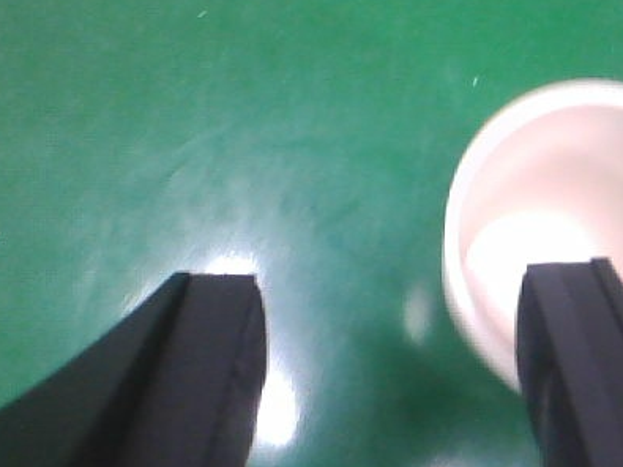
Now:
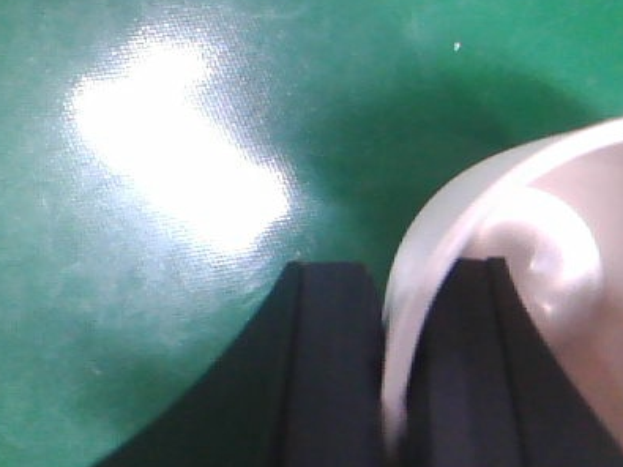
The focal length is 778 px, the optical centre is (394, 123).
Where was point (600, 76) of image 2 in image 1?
hidden
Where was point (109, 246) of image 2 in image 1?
[243, 196]
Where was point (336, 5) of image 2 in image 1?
[398, 54]
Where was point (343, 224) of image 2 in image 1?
[396, 191]
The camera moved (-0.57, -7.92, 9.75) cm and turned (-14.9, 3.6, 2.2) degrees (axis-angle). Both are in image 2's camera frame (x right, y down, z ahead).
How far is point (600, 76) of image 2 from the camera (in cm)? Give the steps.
Match in image 1: hidden, so can't triangulate
Depth ≈ 21.0 cm
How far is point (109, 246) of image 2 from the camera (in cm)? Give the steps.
Match in image 1: (243, 196)
Lens distortion: small
With the camera's turn undone = (243, 196) rotated by (14.9, -3.6, -2.2) degrees = (189, -1)
Disparity in y = -1 − 246 = -247 px
Pixels from centre = -1 − 123 = -124 px
Depth = (focal length × move down − pixels from centre × move ahead) ÷ disparity = (778 × (-7.92) − (-124) × 9.75) ÷ (-247) = (-6161.76 − (-1209)) ÷ (-247) = -4952.76 ÷ (-247) = 20.1 cm
